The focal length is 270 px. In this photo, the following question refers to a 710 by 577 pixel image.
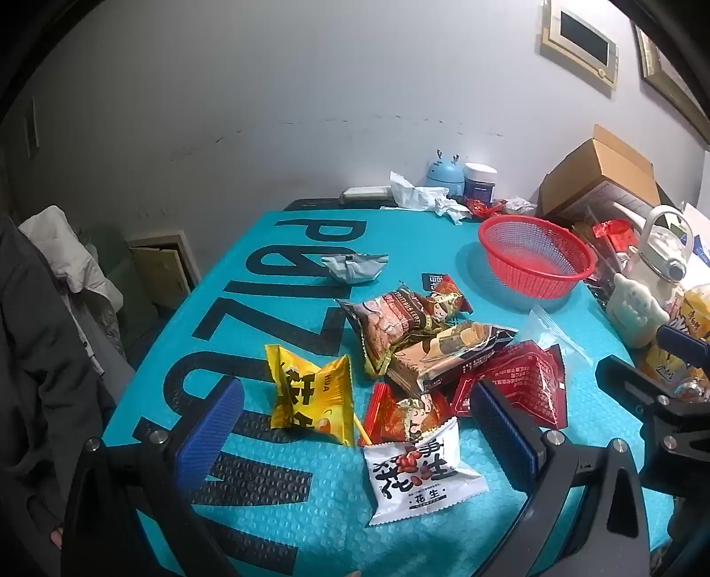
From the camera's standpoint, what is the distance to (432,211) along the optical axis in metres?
0.511

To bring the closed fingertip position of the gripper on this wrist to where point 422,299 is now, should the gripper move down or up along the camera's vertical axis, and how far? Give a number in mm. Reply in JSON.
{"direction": "up", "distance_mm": 36}

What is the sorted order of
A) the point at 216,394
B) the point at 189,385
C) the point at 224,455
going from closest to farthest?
the point at 216,394 → the point at 224,455 → the point at 189,385

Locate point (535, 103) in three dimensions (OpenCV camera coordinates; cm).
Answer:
(41.0, -44.3, 38.7)

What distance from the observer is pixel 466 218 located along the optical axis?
490mm

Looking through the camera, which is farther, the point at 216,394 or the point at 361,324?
the point at 361,324

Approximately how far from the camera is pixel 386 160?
0.558 meters

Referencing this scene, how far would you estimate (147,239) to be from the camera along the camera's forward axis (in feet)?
2.630

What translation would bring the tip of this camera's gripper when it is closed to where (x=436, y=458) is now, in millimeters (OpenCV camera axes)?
(50, 60, 7)

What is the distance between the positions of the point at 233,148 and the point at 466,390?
724mm

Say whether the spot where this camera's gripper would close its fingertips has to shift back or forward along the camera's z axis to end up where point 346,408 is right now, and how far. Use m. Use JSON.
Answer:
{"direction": "forward", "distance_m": 0.054}

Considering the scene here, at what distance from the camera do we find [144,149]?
58.2cm

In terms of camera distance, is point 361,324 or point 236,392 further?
point 361,324

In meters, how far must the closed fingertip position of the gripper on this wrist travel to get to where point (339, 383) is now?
0.058

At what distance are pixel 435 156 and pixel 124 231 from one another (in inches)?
46.03

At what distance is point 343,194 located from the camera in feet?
1.865

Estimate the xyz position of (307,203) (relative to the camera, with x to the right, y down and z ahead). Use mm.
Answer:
(-107, -224, 601)

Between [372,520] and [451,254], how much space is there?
0.361 m

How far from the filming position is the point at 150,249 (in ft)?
2.637

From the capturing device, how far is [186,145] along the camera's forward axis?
1.891 feet

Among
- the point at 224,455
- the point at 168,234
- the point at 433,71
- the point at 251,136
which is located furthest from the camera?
the point at 168,234

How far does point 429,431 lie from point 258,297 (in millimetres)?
252

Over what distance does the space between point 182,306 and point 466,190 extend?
0.569m

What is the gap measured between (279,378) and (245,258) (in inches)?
10.69

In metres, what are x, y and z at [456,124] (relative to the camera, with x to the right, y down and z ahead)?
(0.225, -0.384, 0.475)

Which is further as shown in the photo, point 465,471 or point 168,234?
point 168,234

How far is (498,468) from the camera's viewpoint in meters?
0.159
